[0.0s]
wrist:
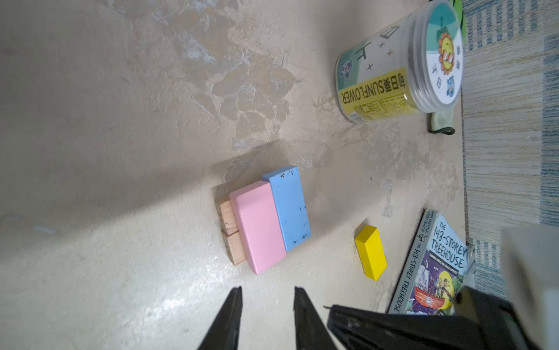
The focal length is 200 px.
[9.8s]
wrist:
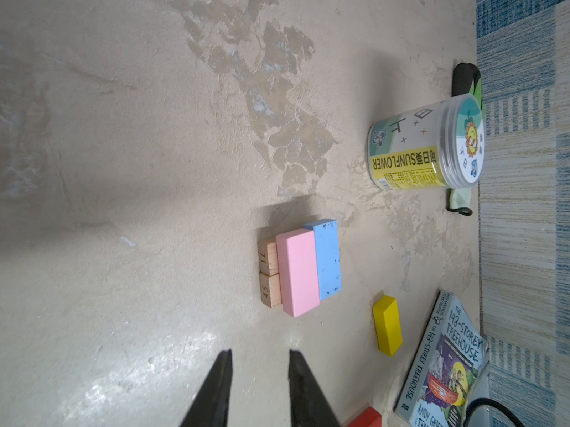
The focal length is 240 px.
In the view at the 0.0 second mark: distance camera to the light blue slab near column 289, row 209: 160 millimeters
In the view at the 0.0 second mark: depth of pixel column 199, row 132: 150 millimeters
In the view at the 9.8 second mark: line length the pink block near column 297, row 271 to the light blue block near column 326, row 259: 34 millimeters
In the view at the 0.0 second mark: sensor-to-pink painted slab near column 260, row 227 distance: 147 millimeters
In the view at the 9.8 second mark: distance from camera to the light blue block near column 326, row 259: 212 millimeters
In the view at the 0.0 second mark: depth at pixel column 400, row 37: 162 millimeters
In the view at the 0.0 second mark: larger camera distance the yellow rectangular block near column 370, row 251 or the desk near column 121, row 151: the yellow rectangular block
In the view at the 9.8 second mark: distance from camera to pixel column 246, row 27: 186 millimeters
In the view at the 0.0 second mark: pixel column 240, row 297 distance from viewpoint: 87 millimeters
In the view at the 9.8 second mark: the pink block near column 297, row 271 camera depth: 191 millimeters
